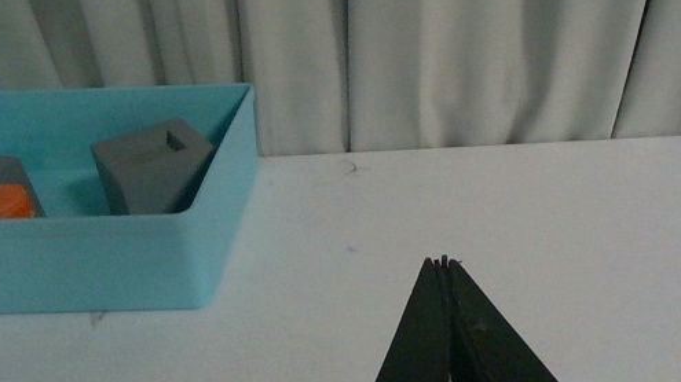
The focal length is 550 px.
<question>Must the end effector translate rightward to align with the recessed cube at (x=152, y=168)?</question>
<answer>nope</answer>
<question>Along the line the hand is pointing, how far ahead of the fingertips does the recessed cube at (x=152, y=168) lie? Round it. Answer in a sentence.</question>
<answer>The gripper's remaining advance to be level with the recessed cube at (x=152, y=168) is 33 cm.</answer>
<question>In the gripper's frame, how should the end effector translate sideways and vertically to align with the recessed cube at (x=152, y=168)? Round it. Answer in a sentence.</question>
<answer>In the end effector's frame, pointing the fingers straight at the recessed cube at (x=152, y=168) calls for a shift of 21 cm left and 19 cm down.</answer>
